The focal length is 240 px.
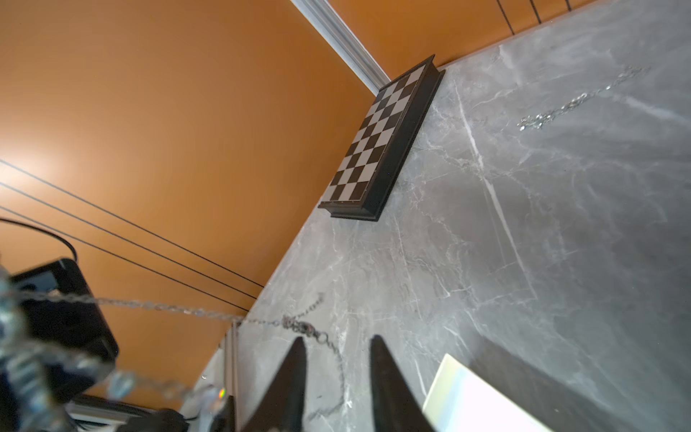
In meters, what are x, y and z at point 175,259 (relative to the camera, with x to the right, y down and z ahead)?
(-0.384, 0.106, 0.571)

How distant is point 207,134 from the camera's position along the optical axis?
555mm

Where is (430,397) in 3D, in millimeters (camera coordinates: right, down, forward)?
(68, 128, 177)

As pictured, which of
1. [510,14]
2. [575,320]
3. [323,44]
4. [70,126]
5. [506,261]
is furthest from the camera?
[323,44]

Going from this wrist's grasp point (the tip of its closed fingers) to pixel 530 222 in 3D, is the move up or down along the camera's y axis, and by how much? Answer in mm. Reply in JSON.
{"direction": "up", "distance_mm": 41}

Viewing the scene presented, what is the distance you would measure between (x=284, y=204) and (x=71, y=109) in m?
0.443

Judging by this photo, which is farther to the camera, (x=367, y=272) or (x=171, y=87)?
(x=171, y=87)

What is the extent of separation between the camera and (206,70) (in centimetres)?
53.4

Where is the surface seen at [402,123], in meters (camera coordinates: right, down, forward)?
(0.109, -0.139, 0.414)

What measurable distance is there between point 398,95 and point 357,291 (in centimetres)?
35.9

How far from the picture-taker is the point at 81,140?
1.555 ft

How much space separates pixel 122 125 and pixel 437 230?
62.5cm

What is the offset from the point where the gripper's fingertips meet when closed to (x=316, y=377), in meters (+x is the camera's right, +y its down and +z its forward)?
(-0.028, 0.153, 0.221)

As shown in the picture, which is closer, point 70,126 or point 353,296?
point 353,296

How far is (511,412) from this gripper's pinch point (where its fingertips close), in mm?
155

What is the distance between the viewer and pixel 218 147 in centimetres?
56.8

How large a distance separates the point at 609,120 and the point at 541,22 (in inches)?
9.92

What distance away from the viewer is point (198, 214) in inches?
22.64

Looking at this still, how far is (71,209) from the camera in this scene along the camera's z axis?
1.594 ft

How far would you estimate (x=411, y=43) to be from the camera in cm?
53.0

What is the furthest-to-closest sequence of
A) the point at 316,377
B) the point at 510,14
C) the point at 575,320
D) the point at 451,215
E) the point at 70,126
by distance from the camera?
1. the point at 70,126
2. the point at 510,14
3. the point at 316,377
4. the point at 451,215
5. the point at 575,320

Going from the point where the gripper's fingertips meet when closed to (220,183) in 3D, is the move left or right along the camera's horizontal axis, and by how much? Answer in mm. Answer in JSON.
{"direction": "left", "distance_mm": 284}

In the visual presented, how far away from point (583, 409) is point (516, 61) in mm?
369

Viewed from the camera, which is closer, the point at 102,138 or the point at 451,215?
the point at 451,215

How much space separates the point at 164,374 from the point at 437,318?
27.77 inches

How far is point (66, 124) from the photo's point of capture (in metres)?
0.462

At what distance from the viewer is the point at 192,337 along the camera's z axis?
61.5cm
